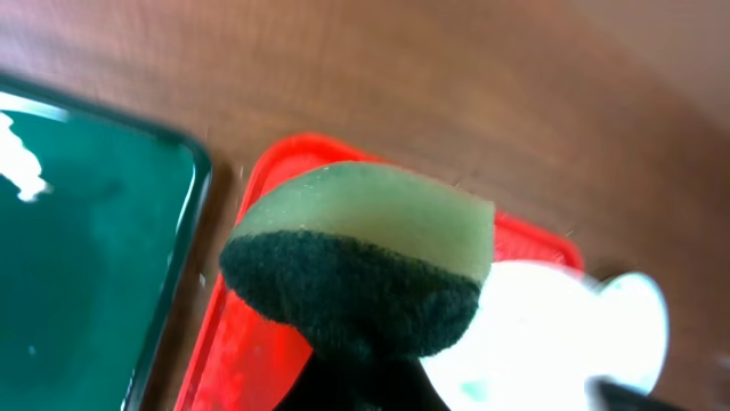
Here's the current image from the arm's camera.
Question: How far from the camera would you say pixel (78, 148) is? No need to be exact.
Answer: 24cm.

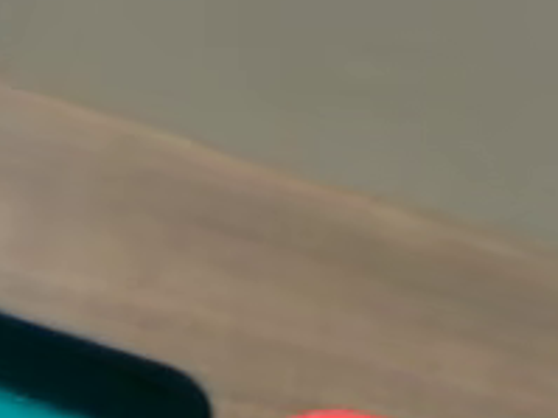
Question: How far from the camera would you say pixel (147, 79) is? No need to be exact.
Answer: 64cm.

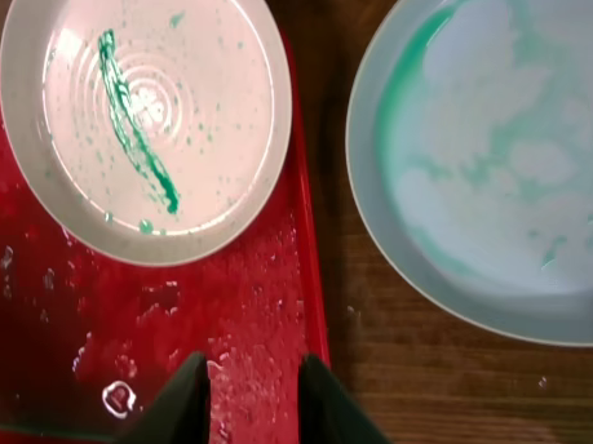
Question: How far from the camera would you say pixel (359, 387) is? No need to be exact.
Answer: 25cm.

